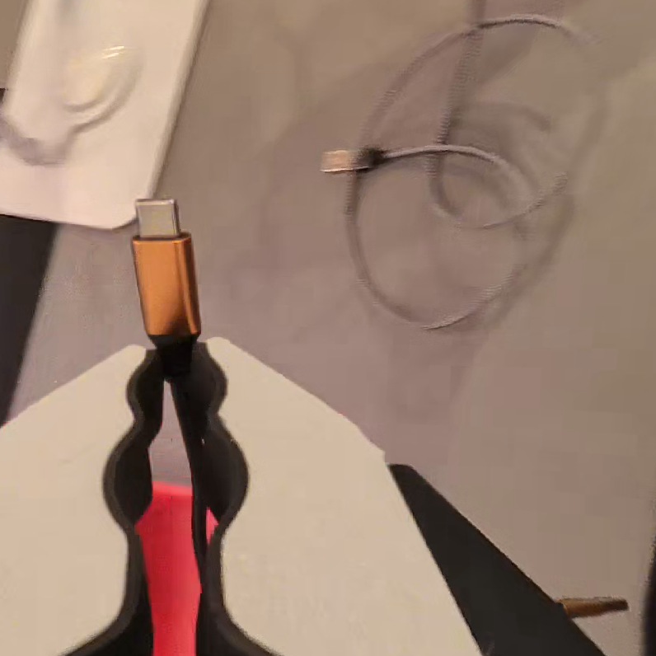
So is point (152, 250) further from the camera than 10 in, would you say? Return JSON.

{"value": false}

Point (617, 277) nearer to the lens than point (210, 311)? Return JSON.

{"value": true}

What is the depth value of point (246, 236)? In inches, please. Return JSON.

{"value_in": 17.1}

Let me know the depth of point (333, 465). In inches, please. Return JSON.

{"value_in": 3.7}

